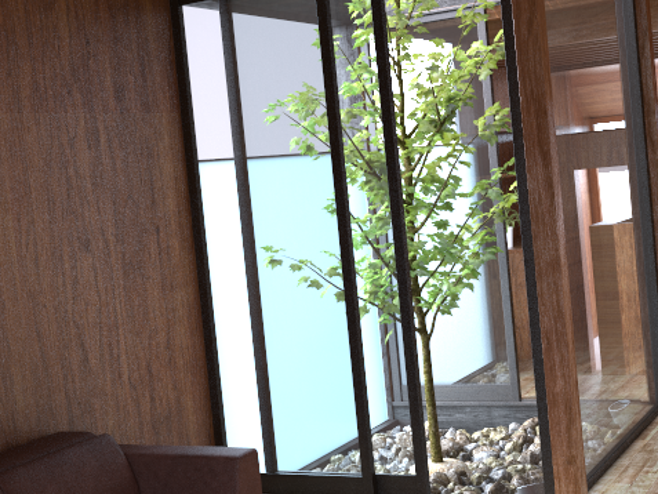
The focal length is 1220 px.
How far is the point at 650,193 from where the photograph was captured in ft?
22.0

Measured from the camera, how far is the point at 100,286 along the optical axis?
487 cm

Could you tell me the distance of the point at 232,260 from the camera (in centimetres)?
547

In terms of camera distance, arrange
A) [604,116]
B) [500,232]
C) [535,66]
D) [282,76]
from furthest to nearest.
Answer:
[500,232] > [604,116] > [282,76] > [535,66]

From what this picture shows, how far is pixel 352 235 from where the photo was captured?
526 centimetres

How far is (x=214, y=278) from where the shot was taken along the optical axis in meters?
5.52

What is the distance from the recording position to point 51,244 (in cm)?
461

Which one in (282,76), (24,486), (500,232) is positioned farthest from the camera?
(500,232)

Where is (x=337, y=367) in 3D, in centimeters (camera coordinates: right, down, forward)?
(3, 52, 530)

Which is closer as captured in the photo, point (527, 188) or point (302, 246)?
point (527, 188)

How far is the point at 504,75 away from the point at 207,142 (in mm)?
4918

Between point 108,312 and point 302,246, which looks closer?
point 108,312

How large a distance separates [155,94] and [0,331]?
146cm

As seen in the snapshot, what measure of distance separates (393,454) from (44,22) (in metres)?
2.32

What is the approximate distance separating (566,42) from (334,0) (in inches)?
41.1

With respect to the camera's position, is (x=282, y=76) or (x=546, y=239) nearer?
(x=546, y=239)

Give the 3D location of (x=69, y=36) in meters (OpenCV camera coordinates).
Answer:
(-1.03, -0.84, 4.79)

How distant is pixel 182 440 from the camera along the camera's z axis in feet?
17.5

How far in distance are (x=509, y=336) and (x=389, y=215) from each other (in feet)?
7.16

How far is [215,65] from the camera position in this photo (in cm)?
542

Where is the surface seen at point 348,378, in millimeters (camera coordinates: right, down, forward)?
(80, 566, 5285)

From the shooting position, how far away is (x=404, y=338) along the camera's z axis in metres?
5.19

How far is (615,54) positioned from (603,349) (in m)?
1.57
